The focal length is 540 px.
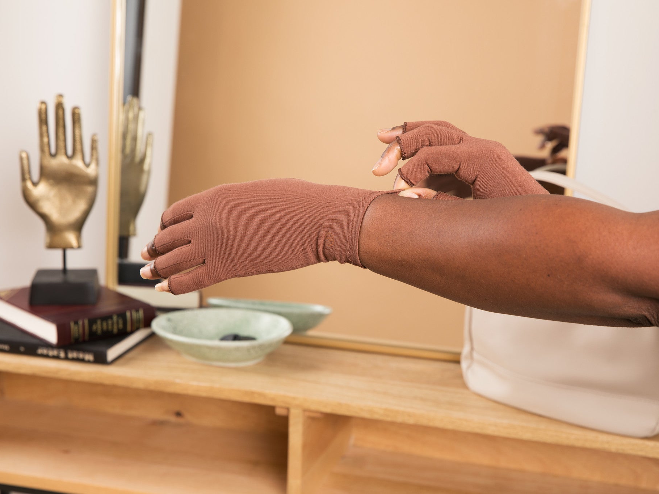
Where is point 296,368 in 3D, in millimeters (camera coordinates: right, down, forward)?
(-63, 228, 1011)

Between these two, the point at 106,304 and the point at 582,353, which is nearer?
the point at 582,353

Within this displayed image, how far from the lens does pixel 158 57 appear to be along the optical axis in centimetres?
122

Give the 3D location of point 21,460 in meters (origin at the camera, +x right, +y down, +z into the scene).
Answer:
(-0.58, 0.40, 1.01)

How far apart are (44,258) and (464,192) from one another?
1052 millimetres

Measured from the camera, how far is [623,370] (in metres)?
0.79

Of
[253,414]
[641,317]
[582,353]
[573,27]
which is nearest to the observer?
[641,317]

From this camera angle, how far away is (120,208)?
4.21 feet

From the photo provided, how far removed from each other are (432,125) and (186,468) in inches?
30.9

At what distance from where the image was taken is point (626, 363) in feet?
2.57

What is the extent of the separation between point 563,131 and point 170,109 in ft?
2.73

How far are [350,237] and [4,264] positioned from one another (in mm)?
1178

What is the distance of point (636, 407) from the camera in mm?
783

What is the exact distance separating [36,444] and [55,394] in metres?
0.22

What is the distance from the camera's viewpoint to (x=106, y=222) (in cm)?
129

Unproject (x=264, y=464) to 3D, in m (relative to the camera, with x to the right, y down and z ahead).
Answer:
(-0.12, 0.42, 1.03)

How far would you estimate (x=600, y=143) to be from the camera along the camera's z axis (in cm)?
104

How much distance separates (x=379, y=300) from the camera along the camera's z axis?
1126 millimetres

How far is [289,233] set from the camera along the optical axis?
50 cm

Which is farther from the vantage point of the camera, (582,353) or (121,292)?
(121,292)

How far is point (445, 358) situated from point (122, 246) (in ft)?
2.58

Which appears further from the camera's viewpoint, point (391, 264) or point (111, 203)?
point (111, 203)

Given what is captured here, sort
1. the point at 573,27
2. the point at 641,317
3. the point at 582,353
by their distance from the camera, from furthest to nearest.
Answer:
1. the point at 573,27
2. the point at 582,353
3. the point at 641,317
